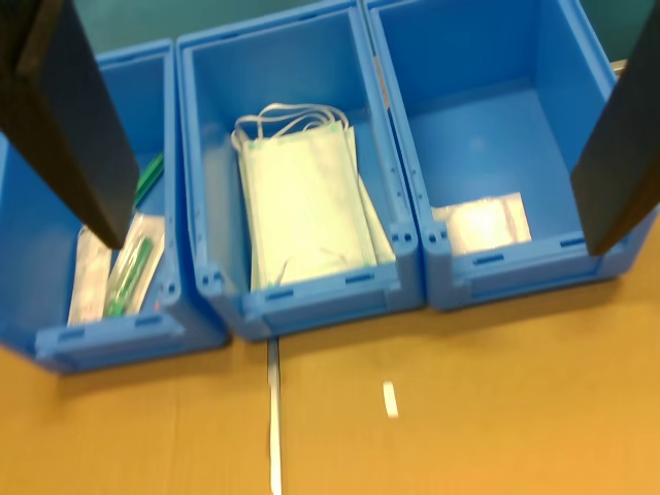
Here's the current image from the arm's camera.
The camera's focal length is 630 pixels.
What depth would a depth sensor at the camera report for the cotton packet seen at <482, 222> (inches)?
Somewhere near 20.0 inches.

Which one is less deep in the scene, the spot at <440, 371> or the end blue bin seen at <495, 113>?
The spot at <440, 371>, by the look of it.

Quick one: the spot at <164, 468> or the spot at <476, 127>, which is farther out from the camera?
That's the spot at <476, 127>.

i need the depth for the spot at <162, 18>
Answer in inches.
It's about 30.6 inches away.

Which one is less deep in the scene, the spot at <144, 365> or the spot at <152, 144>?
It looks like the spot at <144, 365> is nearer.

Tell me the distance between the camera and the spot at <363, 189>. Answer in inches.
21.8 inches.

